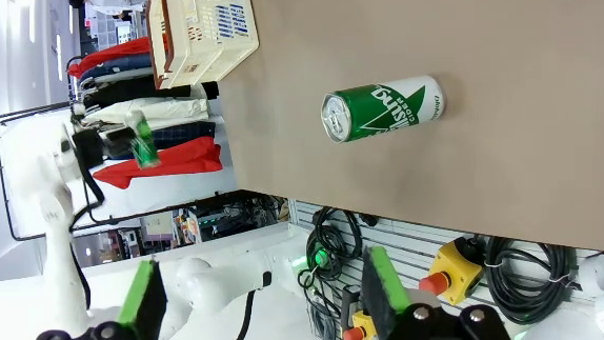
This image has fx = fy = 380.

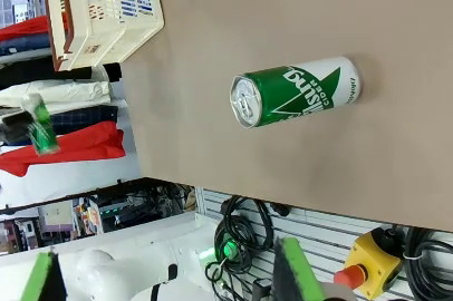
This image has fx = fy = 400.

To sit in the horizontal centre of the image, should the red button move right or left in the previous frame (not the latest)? left
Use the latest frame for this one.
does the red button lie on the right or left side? right
